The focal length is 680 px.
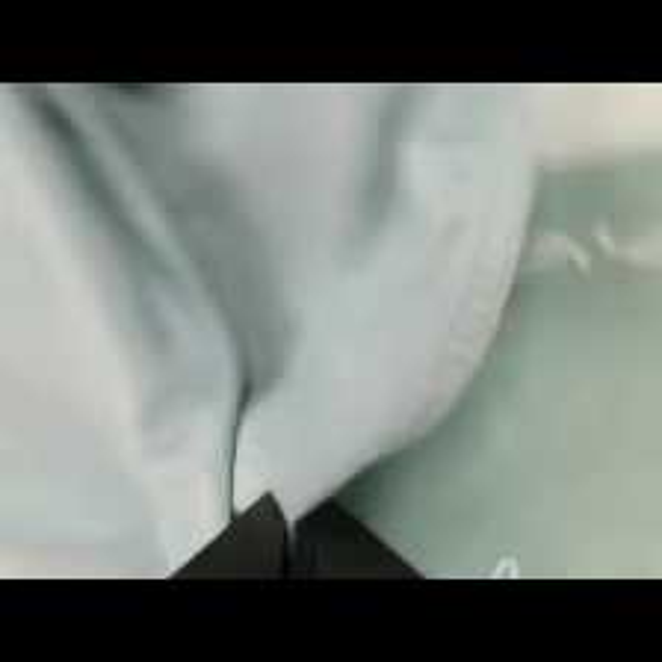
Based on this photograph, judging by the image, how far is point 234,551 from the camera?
0.469 ft

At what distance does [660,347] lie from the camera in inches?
6.94

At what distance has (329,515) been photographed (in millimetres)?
165

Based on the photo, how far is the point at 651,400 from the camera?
183 millimetres
